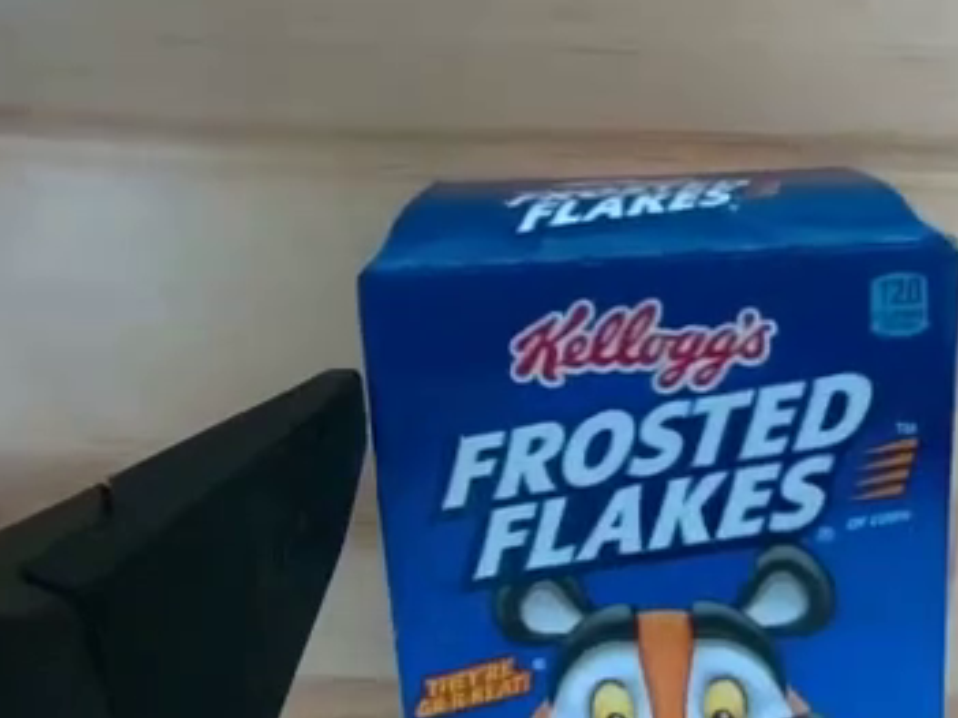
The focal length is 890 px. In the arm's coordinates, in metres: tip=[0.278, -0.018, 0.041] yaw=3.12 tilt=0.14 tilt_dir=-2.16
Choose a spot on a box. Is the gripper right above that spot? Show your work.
Box: pixel (664, 342)
Where the gripper would land: (685, 411)
Offset right in the image ≈ -0.003 m
Offset up in the image ≈ 0.009 m
Image right, in the arm's axes = (cos(yaw), sin(yaw)) = (cos(3.12), sin(3.12)) = (-1.000, 0.022)
Image up, in the arm's axes = (-sin(yaw), cos(yaw)) = (-0.022, -1.000)
Move = offset right × image right + offset up × image up = -0.003 × (-1.000, 0.022) + 0.009 × (-0.022, -1.000) = (0.003, -0.009) m
Goal = tip + move = (0.278, -0.018) + (0.003, -0.009) = (0.281, -0.027) m
Distance to move = √(0.003² + (-0.009)²) = 0.009 m
Lined up (within 0.02 m)? 0.009 < 0.02, so yes
